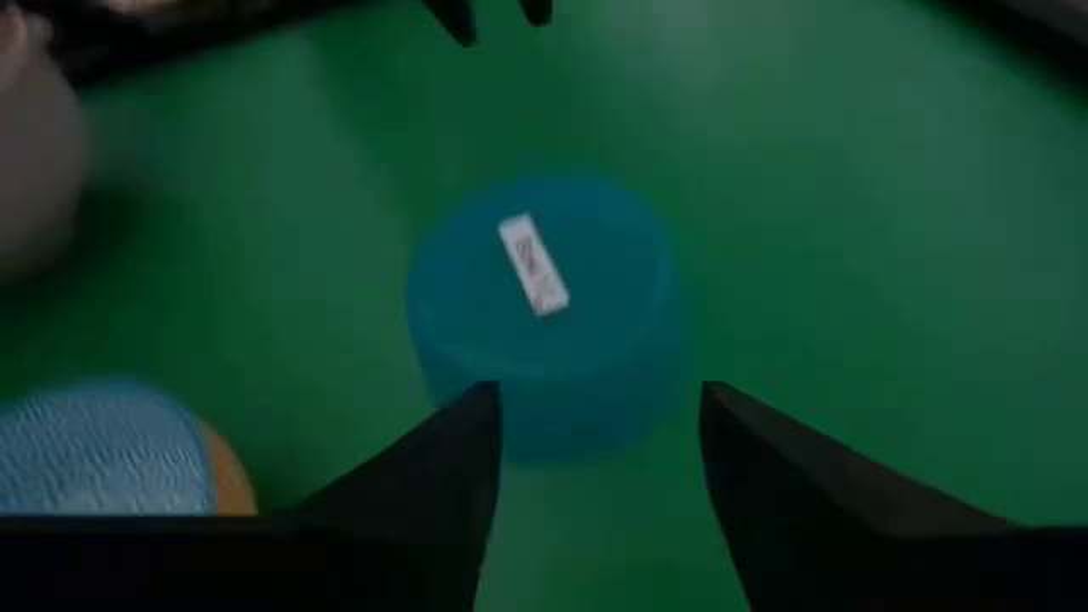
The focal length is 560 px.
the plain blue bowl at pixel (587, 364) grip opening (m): 0.091
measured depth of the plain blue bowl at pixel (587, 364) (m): 0.173
